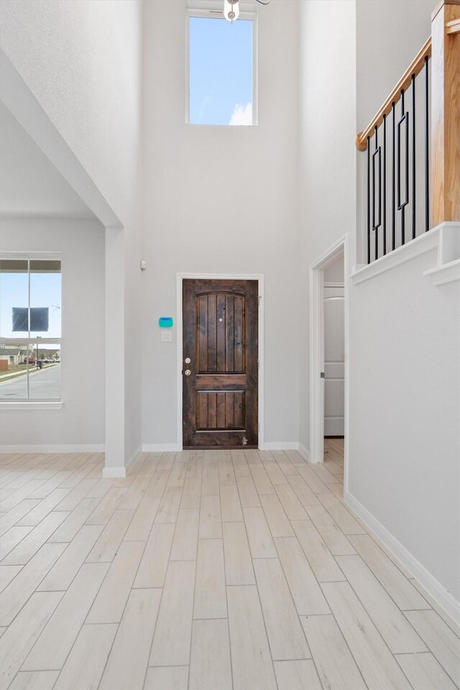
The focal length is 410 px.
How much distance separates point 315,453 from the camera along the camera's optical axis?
4.27 metres

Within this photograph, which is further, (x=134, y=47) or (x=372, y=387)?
(x=134, y=47)

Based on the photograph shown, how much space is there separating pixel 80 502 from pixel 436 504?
2.57m

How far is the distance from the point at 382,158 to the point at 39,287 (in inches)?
151

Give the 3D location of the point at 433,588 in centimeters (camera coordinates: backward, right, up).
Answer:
(-194, 97, -116)

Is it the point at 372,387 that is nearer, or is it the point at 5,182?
the point at 372,387

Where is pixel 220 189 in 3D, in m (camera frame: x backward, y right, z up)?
(-4.84, -0.12, 1.85)

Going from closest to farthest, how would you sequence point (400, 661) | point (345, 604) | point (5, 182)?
point (400, 661)
point (345, 604)
point (5, 182)

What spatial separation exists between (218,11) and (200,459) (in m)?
5.43

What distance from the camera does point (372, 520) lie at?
2652 mm

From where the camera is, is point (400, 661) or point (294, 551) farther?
point (294, 551)

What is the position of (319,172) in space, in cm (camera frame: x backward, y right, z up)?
(-402, 88, 171)

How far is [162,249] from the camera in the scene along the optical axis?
4801mm

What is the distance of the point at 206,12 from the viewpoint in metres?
4.99

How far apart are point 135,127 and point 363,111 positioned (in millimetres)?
2463

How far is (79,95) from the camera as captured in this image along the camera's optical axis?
2.47 meters

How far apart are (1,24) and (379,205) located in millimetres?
2226

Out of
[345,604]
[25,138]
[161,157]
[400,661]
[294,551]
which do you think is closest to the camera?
[400,661]

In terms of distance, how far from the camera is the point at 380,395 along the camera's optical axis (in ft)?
8.57

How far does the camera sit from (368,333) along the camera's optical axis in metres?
2.80

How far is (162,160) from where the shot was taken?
4797 mm

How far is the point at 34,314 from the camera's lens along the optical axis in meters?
4.71

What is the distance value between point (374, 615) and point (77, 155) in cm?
287
